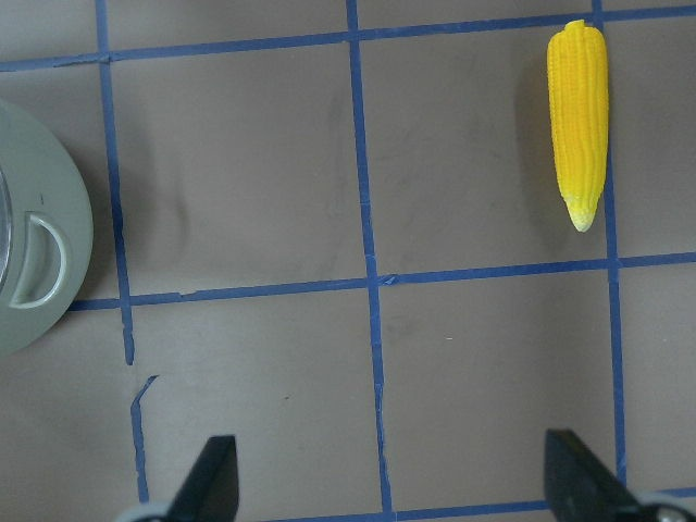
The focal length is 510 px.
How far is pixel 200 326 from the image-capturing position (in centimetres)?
50.1

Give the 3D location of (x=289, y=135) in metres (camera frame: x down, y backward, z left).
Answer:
(-0.124, -0.489, 0.058)

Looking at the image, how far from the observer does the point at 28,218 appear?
37.3 cm

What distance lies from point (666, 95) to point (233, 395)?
1.696ft

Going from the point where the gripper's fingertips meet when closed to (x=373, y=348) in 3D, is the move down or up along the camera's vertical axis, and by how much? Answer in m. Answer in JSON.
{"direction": "down", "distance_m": 0.027}

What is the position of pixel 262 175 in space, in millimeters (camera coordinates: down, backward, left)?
(-85, -492, 84)

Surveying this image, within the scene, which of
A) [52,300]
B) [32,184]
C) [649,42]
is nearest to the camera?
[32,184]

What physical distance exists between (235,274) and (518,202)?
28.6cm

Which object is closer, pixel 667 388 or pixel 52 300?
pixel 52 300

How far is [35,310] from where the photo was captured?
16.10 inches

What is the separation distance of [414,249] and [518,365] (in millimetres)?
156

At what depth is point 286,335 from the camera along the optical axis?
1.647 feet

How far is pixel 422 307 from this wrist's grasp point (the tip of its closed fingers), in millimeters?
346

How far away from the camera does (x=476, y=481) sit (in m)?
0.512

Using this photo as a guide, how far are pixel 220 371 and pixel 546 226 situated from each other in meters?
0.353

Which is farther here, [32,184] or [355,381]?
[355,381]

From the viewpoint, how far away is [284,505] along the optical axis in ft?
1.684

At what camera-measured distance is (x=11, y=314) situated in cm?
38.5

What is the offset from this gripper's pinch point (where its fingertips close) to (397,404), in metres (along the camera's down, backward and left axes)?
(0.084, -0.346, -0.036)

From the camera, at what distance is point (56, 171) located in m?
0.423

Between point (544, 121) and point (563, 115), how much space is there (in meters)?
0.035

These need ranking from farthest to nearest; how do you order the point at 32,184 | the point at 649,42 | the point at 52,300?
the point at 649,42
the point at 52,300
the point at 32,184

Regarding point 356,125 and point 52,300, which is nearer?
point 52,300

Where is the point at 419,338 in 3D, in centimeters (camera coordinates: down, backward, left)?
(7.5, -50.2, -6.9)

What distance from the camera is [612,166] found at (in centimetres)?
49.2

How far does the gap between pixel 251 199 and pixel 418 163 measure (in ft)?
0.544

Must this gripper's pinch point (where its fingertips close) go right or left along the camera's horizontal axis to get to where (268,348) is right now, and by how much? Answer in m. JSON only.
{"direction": "left", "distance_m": 0.093}
